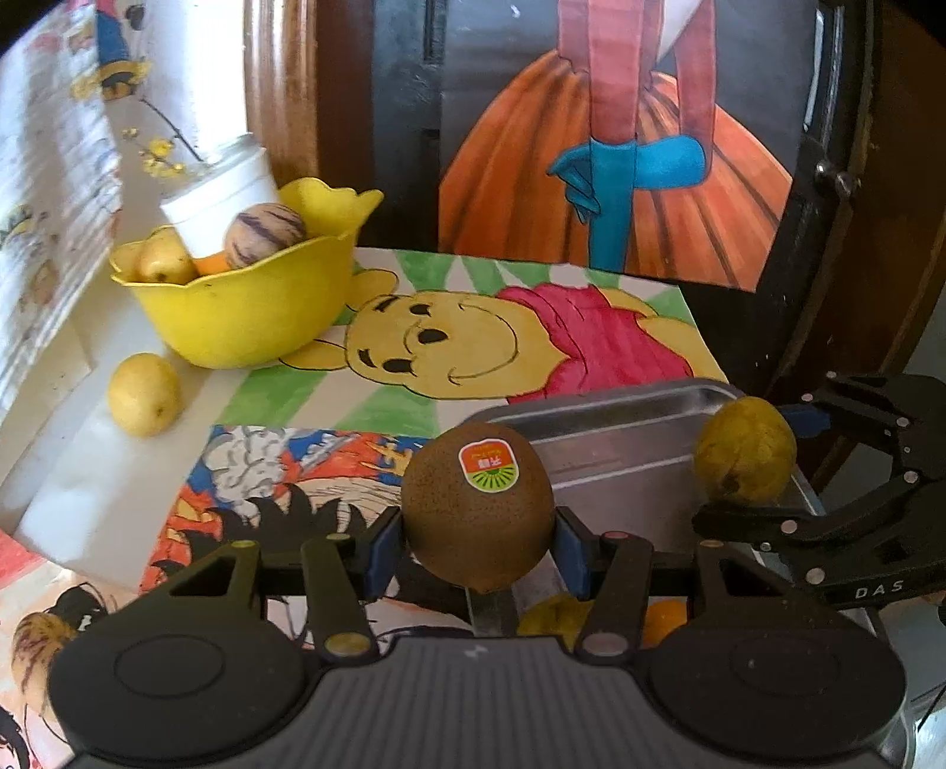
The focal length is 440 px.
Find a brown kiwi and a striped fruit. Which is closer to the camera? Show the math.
Brown kiwi: at (478, 506), depth ~ 13.2 cm
Striped fruit: at (267, 228), depth ~ 21.2 cm
Comparison: 13.2 < 21.2
Closer: brown kiwi
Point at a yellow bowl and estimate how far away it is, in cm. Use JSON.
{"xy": [248, 316], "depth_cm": 24.6}
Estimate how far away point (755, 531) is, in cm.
15.1
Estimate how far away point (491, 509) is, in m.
0.131
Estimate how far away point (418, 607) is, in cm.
18.2
